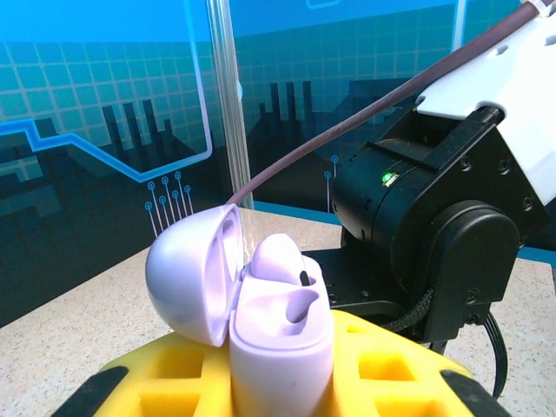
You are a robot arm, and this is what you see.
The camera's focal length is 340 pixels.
front-most of pixel (139, 245), the lilac charging case located at (278, 329) = The lilac charging case located at (278, 329)
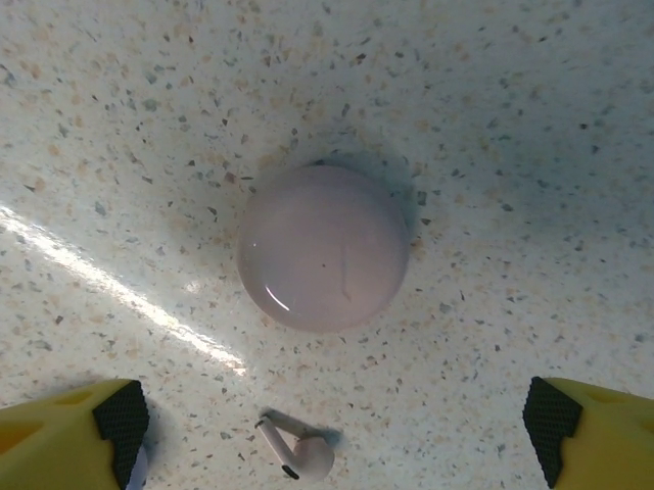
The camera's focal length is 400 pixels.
front-most of pixel (513, 409), the pale pink case located at (324, 248) = The pale pink case located at (324, 248)
